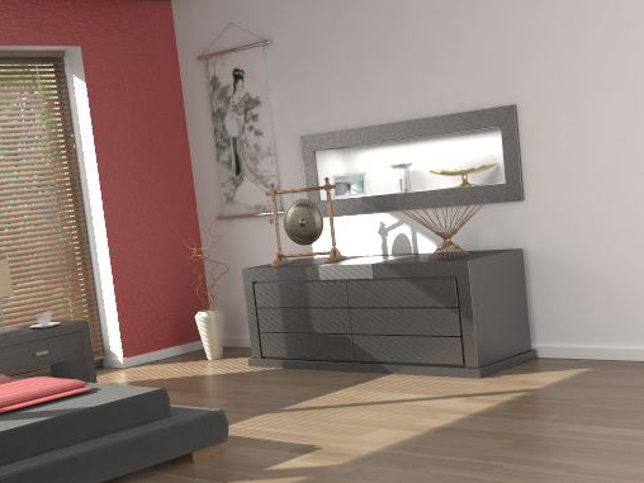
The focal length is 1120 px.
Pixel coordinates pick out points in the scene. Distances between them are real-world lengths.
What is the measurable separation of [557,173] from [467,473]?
2407 mm

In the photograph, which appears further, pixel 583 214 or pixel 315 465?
pixel 583 214

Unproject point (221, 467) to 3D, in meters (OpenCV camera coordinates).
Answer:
(-0.41, 0.91, 4.46)

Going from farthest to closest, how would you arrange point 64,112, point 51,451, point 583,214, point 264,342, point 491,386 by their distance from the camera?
point 64,112, point 264,342, point 583,214, point 491,386, point 51,451

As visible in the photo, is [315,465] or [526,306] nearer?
[315,465]

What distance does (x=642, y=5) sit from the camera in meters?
5.54

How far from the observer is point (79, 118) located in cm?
742

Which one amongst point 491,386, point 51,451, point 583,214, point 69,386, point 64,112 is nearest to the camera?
point 51,451

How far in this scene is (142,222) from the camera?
7602 millimetres

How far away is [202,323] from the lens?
7.29 meters

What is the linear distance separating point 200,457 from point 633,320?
7.96 ft

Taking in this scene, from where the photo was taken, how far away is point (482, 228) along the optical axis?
6.32 m

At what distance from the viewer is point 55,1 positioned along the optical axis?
719cm

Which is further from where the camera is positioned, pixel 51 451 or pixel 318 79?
pixel 318 79

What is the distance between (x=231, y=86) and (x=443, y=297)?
2469mm

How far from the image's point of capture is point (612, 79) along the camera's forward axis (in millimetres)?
5683

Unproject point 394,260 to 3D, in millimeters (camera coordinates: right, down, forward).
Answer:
(402, 108, 6228)

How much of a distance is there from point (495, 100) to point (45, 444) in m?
3.18

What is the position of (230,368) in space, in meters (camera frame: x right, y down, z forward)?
(-0.57, 0.79, 6.93)

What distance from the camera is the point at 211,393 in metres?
6.13

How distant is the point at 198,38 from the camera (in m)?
7.73

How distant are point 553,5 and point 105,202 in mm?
3154

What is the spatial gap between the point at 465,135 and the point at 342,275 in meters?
1.13
